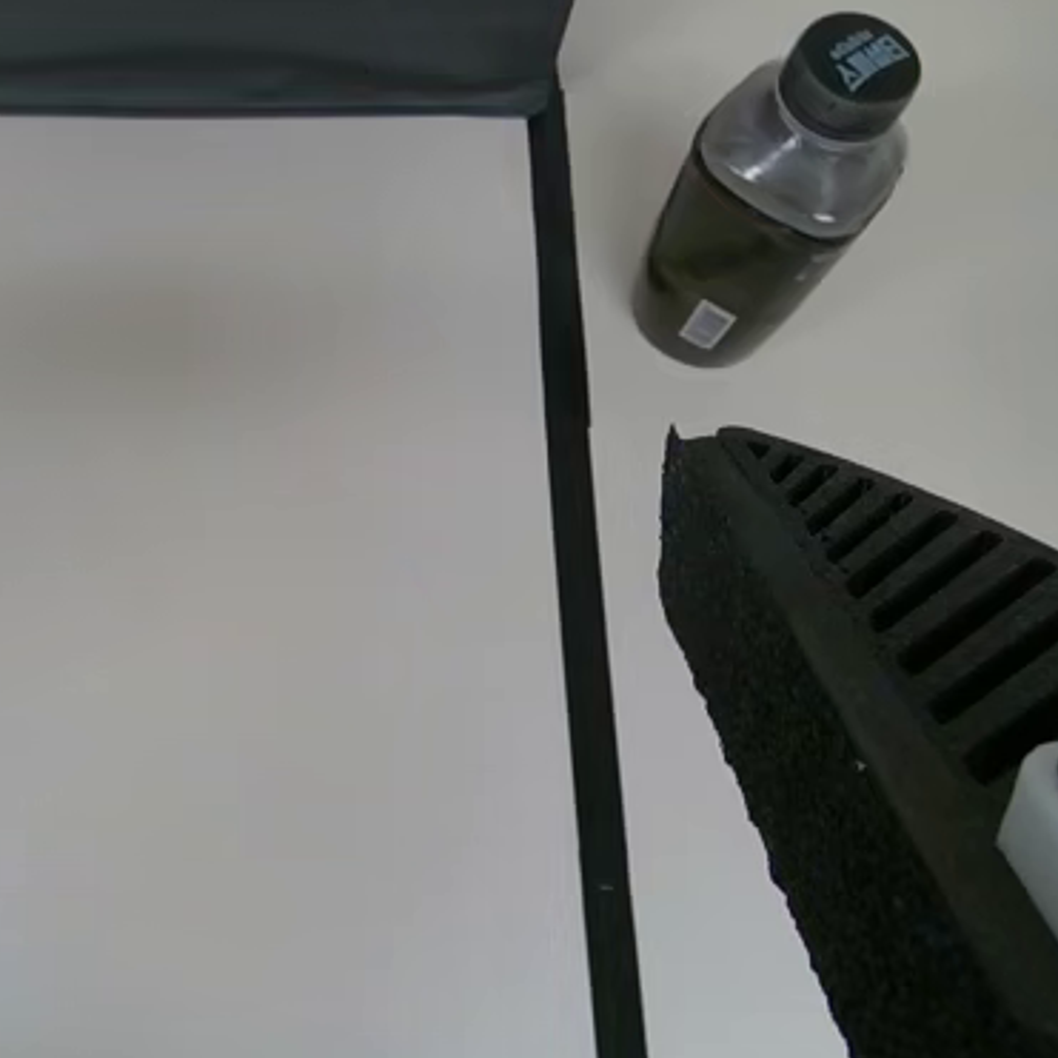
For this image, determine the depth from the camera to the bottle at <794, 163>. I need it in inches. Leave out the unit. 14.6
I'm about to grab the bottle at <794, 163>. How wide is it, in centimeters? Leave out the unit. 6.5
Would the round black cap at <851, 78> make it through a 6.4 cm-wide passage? Yes.
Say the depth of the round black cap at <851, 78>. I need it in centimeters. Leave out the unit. 34.5
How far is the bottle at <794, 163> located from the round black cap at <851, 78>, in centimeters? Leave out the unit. 3.4
